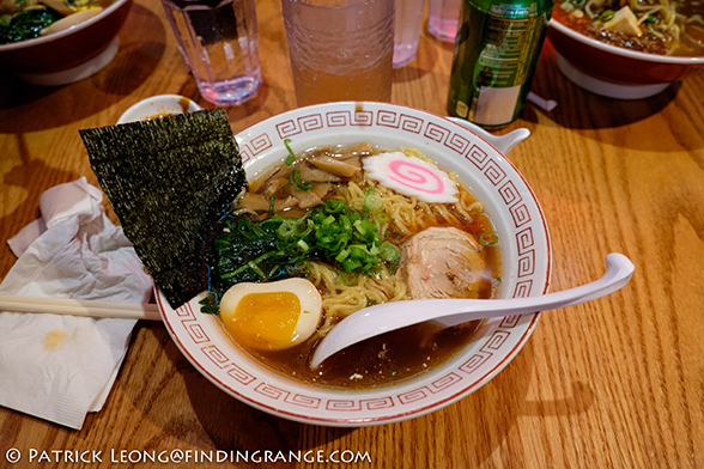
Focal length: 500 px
Estimate the actual length of the soft boiled egg half. Tell me briefly. 0.055 m end to end.
Give an estimate of the overall length of the white soup spoon. Tell me briefly. Somewhere around 0.158 m.
the soft boiled egg half how wide
Tell me briefly. Around 0.037 m across.
Say how far the soft boiled egg half at (271, 314) is from the chashu pork slice at (442, 265). Tell me briefly. Close to 0.107 m.
nearer the camera? the chashu pork slice or the white soup spoon
Tell me briefly. The white soup spoon, by the look of it.
From this photo, how wide is the chashu pork slice? Tell me briefly. Somewhere near 0.052 m.
